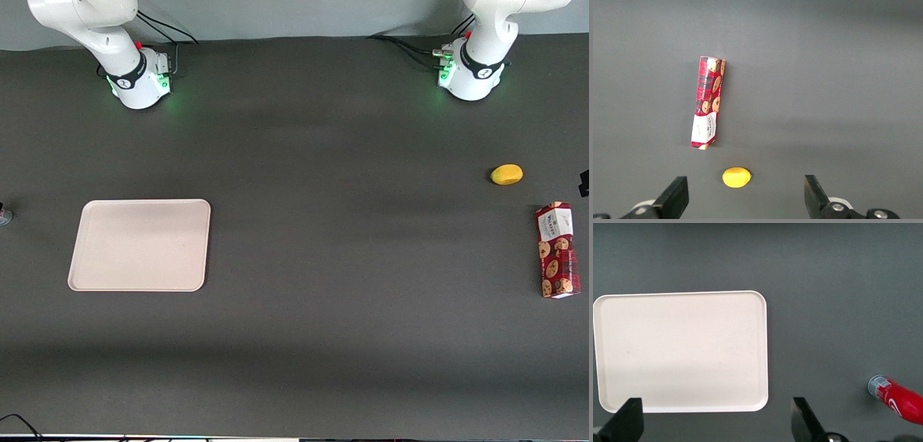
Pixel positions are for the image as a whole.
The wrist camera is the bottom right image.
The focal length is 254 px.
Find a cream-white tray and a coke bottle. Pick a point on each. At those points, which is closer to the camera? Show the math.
Cream-white tray: pixel (681, 350), depth ≈ 56.1 cm
Coke bottle: pixel (905, 401), depth ≈ 44.5 cm
Depths: 44.5 < 56.1
Closer: coke bottle
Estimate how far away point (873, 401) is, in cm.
56.1
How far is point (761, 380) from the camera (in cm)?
56.1
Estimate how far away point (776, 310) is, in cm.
55.2
